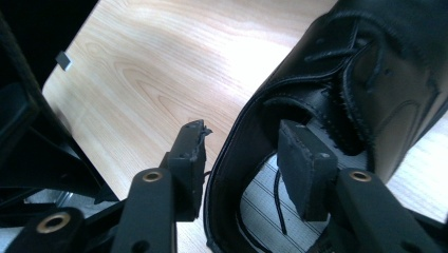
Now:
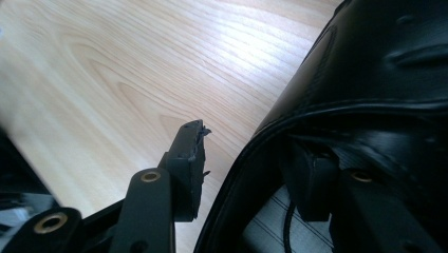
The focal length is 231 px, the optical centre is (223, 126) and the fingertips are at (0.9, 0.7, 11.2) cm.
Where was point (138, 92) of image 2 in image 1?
[173, 101]
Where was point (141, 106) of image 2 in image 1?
[174, 112]
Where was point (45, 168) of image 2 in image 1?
[100, 161]
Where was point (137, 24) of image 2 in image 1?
[173, 54]
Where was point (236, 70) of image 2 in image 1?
[244, 82]
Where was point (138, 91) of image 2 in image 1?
[173, 101]
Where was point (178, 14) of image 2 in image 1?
[203, 45]
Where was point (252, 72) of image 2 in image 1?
[256, 83]
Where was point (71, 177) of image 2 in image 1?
[119, 167]
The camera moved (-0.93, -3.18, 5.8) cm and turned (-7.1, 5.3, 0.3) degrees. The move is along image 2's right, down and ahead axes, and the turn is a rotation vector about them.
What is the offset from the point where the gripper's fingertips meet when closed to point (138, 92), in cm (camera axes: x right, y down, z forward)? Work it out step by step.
Match in image 1: (173, 101)
Lens distortion: small
With the camera's turn undone = (173, 101) rotated by (7.1, -5.3, -0.3) degrees = (149, 71)
Disparity in y = 71 - 92 = -21 px
Pixels from centre = 71 - 126 = -55 px
Depth = (focal length * move down - pixels from centre * move ahead) / disparity = (231 * (-3.18) - (-55) * 5.8) / (-21) = (-734.58 - (-319)) / (-21) = -415.58 / (-21) = 19.8 cm
Right of the camera = (x - centre x) * depth / focal length = (138 - 223) * 19.8 / 231 = -7.3 cm
Down from the camera = (y - centre y) * depth / focal length = (92 - 126) * 19.8 / 231 = -2.9 cm
From the fingertips = (right, down, depth) - fingertips = (-7.3, -2.9, 19.8) - (0.9, 0.7, 11.2) = (-8.2, -3.6, 8.6) cm
Between the fingers? no
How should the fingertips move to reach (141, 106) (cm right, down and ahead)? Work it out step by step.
Match in image 1: (174, 112)
Lens distortion: small
With the camera's turn undone = (174, 112) rotated by (7.1, -5.3, -0.3) degrees = (150, 82)
Disparity in y = 82 - 106 = -24 px
Pixels from centre = 82 - 126 = -44 px
Depth = (focal length * move down - pixels from centre * move ahead) / disparity = (231 * (-3.18) - (-44) * 5.8) / (-24) = (-734.58 - (-255.2)) / (-24) = -479.38 / (-24) = 20.0 cm
Right of the camera = (x - centre x) * depth / focal length = (141 - 223) * 20.0 / 231 = -7.1 cm
Down from the camera = (y - centre y) * depth / focal length = (106 - 126) * 20.0 / 231 = -1.7 cm
From the fingertips = (right, down, depth) - fingertips = (-7.1, -1.7, 20.0) - (0.9, 0.7, 11.2) = (-8.0, -2.4, 8.8) cm
Between the fingers? no
